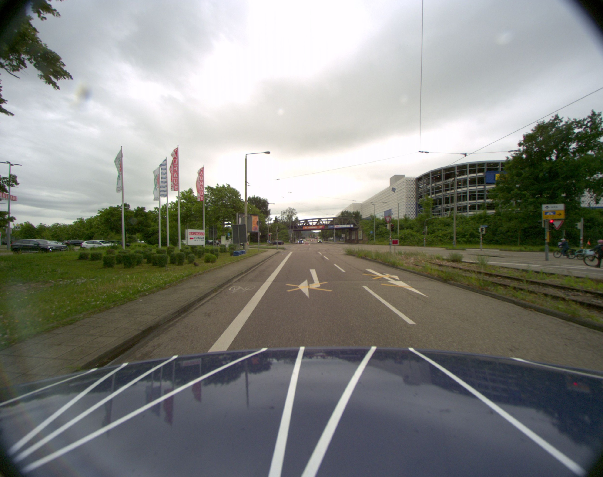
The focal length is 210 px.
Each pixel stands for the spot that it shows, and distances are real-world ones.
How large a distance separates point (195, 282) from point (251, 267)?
434 cm

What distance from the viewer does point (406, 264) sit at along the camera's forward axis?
43.1 ft

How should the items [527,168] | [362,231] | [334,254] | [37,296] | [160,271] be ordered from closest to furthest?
[37,296]
[160,271]
[334,254]
[527,168]
[362,231]

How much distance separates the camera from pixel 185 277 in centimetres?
773

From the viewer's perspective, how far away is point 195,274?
874 centimetres

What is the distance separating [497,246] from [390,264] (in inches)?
1529

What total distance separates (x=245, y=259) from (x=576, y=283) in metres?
15.4

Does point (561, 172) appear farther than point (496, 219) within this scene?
No

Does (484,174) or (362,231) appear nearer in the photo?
(362,231)

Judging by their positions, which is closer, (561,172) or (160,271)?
(160,271)

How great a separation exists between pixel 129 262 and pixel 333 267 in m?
10.4

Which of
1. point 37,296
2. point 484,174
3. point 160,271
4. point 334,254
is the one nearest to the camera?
point 37,296

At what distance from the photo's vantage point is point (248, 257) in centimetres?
1624

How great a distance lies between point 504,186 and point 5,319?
58.2 meters

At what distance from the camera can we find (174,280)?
745 cm

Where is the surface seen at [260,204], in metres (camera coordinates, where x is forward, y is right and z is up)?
(75.78, -15.11, 13.00)

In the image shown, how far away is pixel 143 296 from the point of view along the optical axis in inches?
217

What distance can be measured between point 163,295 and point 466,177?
9763 centimetres

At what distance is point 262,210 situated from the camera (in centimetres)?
7532

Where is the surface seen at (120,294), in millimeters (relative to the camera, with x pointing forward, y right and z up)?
(5416, -4666, -1362)

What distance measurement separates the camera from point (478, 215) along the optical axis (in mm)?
47687

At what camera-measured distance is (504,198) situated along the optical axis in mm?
37860

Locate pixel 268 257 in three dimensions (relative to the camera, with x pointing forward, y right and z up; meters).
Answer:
(17.03, -2.74, -1.38)
